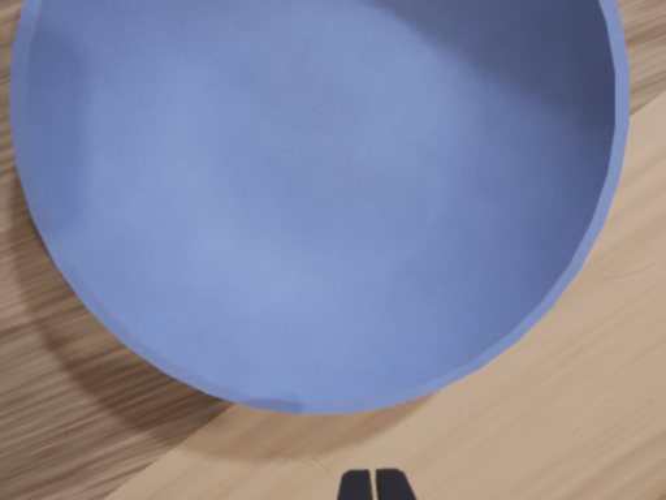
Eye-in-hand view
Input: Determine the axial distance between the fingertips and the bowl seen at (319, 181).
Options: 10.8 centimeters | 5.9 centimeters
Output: 5.9 centimeters
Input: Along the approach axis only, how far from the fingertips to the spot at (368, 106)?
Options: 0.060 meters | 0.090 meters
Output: 0.060 meters
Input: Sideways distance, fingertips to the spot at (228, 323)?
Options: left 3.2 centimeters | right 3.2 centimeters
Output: left 3.2 centimeters
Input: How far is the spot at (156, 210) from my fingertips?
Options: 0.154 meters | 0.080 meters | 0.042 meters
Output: 0.080 meters
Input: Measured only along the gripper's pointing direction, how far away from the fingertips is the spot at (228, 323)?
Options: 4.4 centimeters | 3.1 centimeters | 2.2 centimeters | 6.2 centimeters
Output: 4.4 centimeters
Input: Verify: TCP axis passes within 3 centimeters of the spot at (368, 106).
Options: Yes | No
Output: No
